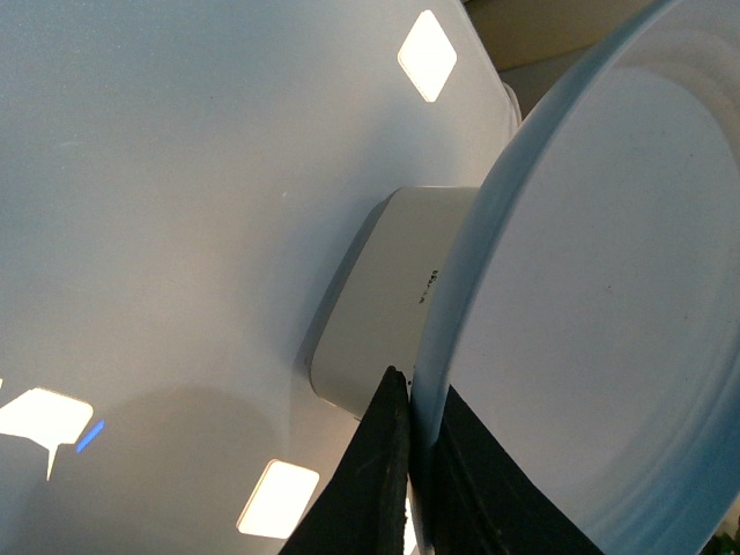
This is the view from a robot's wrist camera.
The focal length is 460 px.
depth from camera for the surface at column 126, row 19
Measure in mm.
roughly 323 millimetres
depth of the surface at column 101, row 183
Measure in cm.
roughly 32.4 centimetres
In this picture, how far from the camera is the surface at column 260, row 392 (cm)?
roughly 43.0 centimetres
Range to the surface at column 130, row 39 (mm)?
roughly 326 millimetres
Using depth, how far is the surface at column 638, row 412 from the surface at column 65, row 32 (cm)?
roughly 39.3 centimetres
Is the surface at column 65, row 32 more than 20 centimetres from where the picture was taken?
yes
